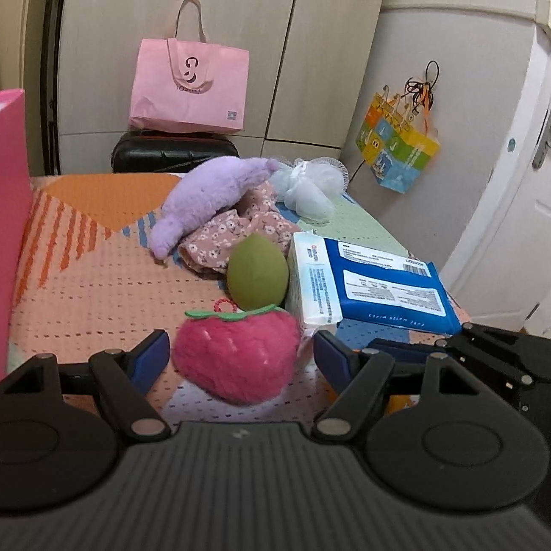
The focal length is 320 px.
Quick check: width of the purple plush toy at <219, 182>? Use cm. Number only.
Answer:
3.6
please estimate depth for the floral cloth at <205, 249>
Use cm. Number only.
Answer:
20.4
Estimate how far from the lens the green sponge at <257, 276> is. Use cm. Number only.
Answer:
18.8
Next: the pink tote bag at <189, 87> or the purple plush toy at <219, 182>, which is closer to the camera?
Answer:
purple plush toy
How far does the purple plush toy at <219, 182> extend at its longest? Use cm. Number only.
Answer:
9.1
